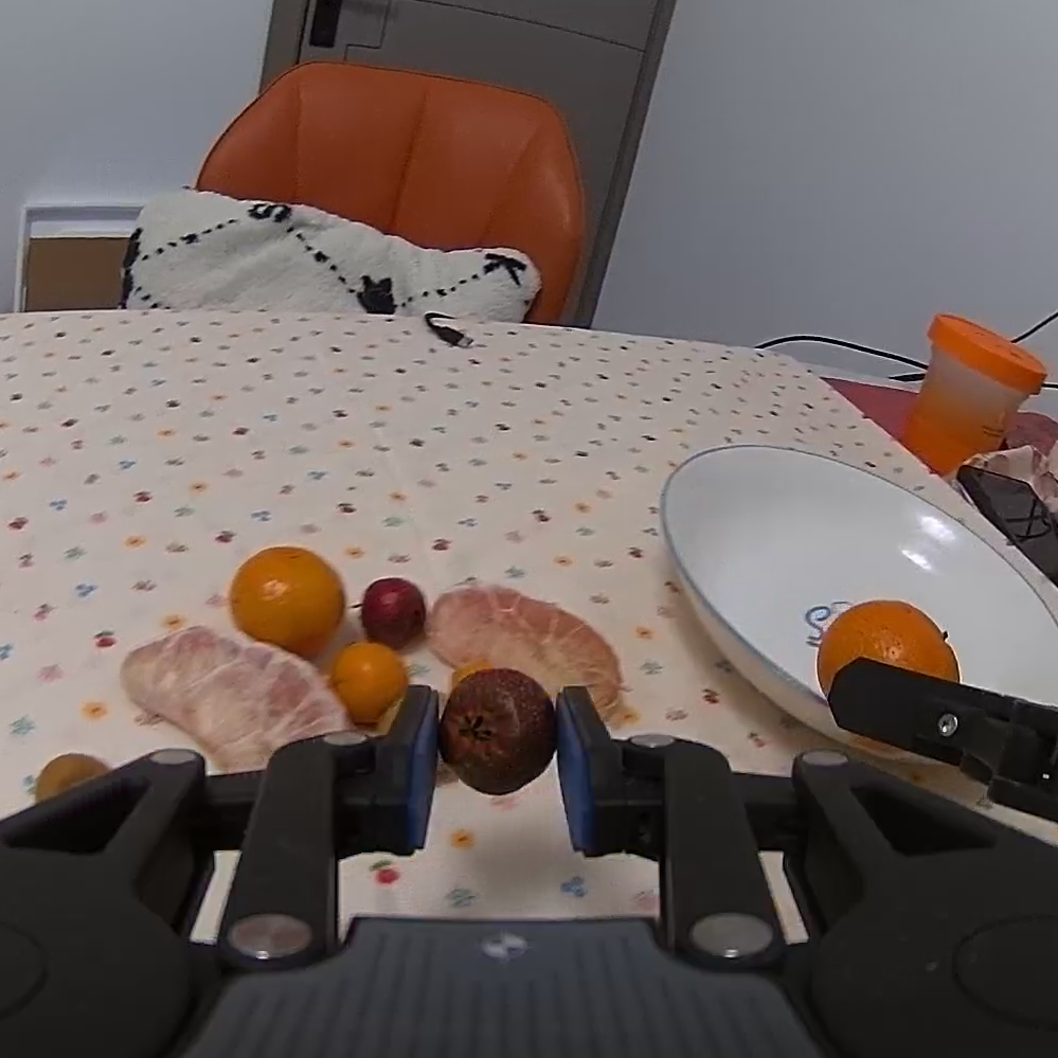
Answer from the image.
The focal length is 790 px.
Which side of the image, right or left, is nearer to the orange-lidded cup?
right

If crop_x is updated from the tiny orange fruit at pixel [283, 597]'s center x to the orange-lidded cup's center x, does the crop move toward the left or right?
right

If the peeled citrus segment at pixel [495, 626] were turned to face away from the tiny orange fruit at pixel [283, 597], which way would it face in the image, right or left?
right

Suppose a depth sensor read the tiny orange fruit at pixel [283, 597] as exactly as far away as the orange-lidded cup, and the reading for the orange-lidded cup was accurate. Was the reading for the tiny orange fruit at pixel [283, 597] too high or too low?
too high

